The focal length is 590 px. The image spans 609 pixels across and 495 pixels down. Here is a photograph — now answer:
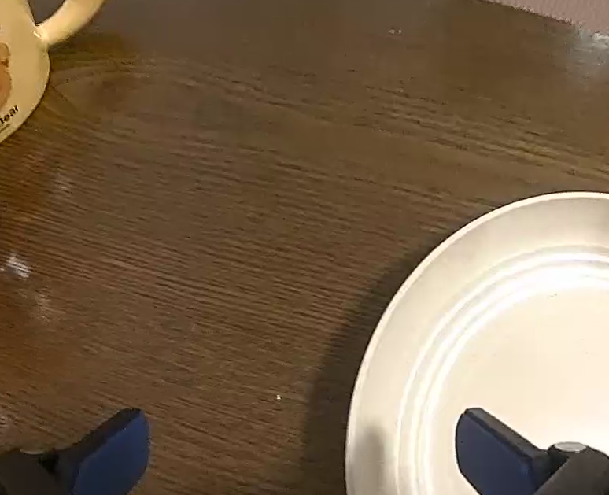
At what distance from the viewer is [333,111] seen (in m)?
0.276

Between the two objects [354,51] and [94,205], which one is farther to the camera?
[354,51]

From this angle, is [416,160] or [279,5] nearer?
[416,160]

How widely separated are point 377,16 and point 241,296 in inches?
6.97

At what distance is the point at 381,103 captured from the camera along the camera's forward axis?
277 millimetres

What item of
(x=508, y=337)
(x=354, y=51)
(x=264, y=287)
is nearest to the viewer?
(x=508, y=337)

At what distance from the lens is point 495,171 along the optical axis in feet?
0.848

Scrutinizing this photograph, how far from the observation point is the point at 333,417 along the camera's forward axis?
211mm

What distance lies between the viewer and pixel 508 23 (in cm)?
30.4

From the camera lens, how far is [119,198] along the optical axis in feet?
0.844

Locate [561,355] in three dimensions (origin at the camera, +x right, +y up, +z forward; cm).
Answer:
(9.9, -4.1, 20.9)

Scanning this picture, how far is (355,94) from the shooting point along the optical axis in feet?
0.919

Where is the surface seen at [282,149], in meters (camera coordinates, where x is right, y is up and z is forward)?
(-0.010, 0.045, 0.266)

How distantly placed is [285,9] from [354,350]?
197 millimetres

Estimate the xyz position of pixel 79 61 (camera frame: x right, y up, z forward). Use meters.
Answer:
(-0.125, 0.105, 0.300)

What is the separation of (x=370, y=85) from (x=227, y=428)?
175 mm

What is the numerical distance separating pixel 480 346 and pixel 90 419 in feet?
0.499

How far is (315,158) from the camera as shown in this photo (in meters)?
0.263

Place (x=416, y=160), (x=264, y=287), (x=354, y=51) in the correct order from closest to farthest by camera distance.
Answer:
(x=264, y=287) → (x=416, y=160) → (x=354, y=51)

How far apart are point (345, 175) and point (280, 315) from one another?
71 mm

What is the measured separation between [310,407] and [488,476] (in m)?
0.105

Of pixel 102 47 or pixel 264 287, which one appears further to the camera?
pixel 102 47

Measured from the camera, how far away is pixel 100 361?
22.3cm
